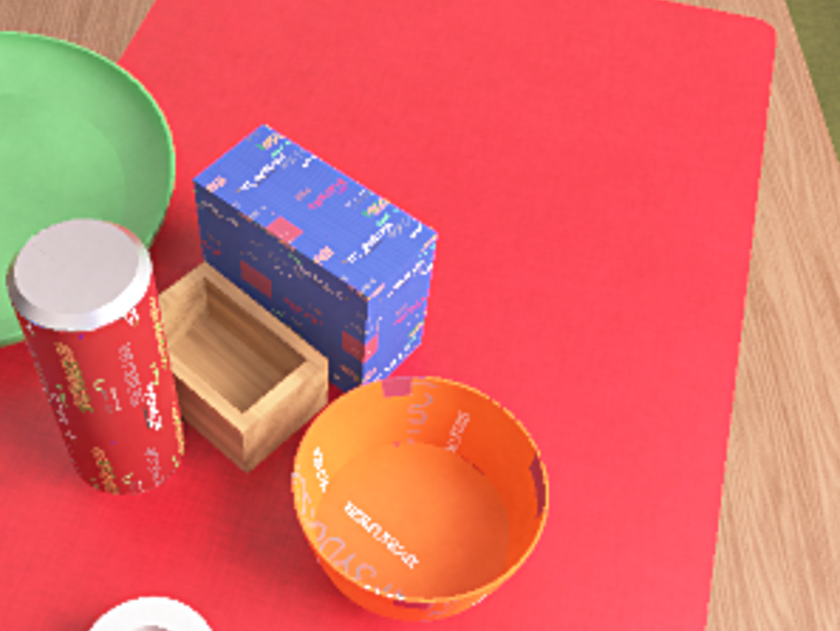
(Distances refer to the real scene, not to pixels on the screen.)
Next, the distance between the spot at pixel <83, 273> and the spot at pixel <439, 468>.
19.5 centimeters

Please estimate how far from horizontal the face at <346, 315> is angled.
90 degrees

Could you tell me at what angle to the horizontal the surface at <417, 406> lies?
79 degrees

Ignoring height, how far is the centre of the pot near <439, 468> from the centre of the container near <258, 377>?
11.5 centimeters

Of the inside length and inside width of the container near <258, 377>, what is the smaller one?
4.1 centimeters

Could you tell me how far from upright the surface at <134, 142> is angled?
67 degrees

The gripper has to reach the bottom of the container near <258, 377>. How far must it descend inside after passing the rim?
3.1 centimeters

